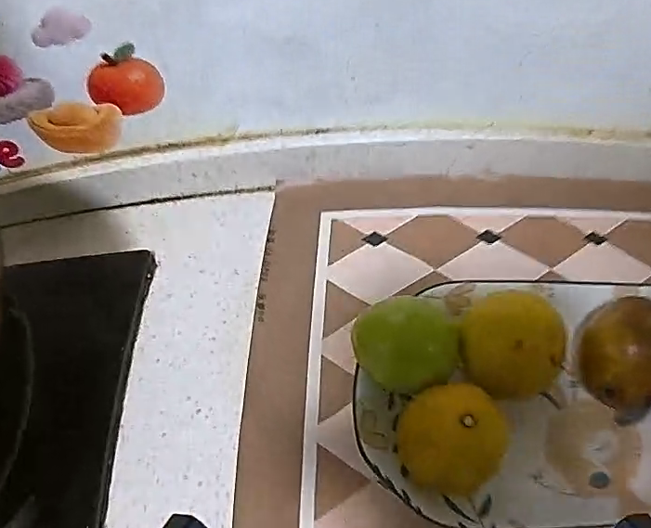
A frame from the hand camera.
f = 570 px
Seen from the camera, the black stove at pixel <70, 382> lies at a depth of 38.4 cm.
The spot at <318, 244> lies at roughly 42.9 cm from the camera.
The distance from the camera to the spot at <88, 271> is 44.5 cm.
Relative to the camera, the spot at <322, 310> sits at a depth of 39.3 cm.
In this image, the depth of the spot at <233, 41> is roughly 37.7 cm.
